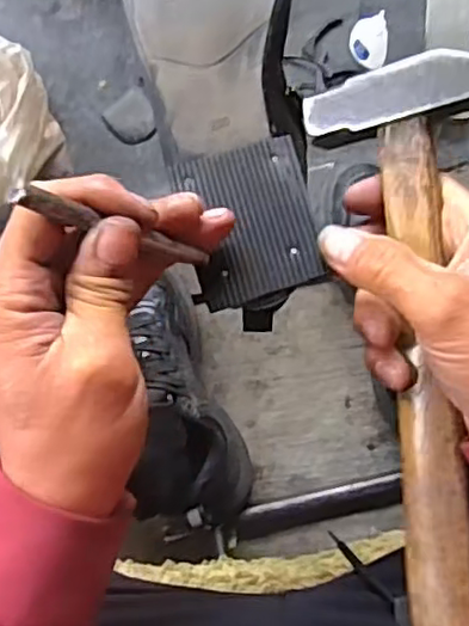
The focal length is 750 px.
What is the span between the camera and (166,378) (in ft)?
2.057

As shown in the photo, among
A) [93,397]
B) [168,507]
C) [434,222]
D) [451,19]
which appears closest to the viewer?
[93,397]

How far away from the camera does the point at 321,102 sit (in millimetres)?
352

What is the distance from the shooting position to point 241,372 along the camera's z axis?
2.373 feet

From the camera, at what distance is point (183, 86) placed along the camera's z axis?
35.5cm

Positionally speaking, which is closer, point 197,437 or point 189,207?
point 189,207

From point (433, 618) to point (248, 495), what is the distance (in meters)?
0.381

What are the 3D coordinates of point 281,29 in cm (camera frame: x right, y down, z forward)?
(2.3, -13.8, 35.9)

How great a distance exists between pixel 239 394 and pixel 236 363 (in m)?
0.030

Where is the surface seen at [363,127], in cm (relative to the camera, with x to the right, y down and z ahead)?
(6.0, -8.6, 34.3)

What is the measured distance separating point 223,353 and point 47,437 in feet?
1.520

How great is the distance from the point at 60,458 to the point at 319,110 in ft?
0.653

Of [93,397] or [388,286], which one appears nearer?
[93,397]

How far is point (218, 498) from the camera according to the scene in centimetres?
65.9

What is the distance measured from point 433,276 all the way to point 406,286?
1.1 centimetres

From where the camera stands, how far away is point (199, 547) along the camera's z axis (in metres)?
0.692

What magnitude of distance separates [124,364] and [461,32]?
570mm

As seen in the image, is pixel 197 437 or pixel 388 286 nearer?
pixel 388 286

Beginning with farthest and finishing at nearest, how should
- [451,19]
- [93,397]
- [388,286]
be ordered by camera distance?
[451,19] → [388,286] → [93,397]

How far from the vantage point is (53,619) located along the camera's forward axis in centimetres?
28.2

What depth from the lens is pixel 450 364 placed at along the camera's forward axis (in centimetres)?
28.8

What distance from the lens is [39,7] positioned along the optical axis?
0.705 m

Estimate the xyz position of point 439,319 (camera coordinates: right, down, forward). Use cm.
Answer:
(7.8, 0.2, 28.4)
